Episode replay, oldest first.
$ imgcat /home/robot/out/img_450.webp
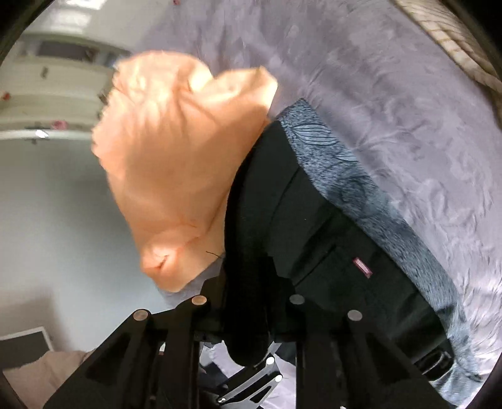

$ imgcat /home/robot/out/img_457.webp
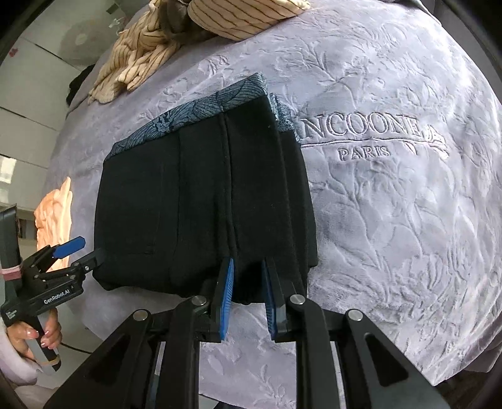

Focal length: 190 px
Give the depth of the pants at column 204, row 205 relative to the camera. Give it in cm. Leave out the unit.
14.8
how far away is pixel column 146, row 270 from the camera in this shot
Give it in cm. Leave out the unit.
16.0
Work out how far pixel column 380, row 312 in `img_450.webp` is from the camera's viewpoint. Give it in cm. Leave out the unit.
13.0
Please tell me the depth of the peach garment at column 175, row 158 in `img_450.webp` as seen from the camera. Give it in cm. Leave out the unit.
24.4
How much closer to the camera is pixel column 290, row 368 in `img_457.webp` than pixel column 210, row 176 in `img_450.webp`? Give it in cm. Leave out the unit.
6.2
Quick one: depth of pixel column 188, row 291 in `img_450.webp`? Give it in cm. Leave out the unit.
26.0
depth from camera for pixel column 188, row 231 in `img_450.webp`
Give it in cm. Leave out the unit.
23.3
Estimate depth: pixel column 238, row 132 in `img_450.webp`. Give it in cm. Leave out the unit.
18.5
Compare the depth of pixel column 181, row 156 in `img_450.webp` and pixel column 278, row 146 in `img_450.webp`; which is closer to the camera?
pixel column 278, row 146 in `img_450.webp`
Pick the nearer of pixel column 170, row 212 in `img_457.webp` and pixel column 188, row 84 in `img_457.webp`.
pixel column 170, row 212 in `img_457.webp`
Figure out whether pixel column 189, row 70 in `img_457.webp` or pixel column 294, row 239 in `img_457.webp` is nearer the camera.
pixel column 294, row 239 in `img_457.webp`
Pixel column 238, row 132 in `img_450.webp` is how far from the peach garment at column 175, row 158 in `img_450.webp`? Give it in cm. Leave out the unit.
10.6
